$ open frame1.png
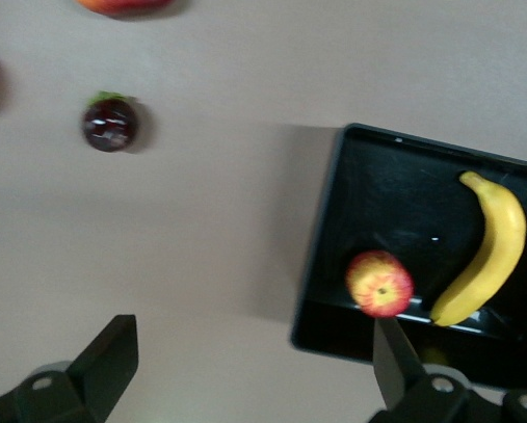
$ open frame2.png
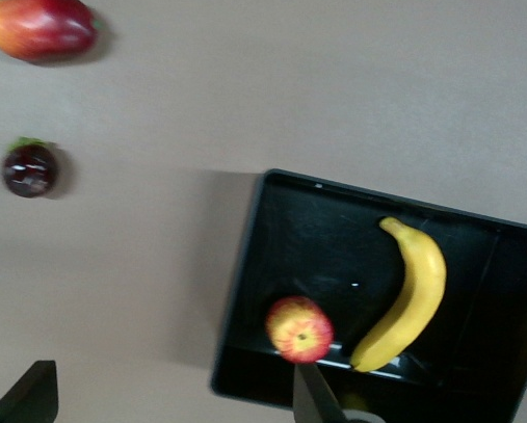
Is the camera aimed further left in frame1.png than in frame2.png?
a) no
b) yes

b)

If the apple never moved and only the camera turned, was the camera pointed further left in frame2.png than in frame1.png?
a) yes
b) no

b)

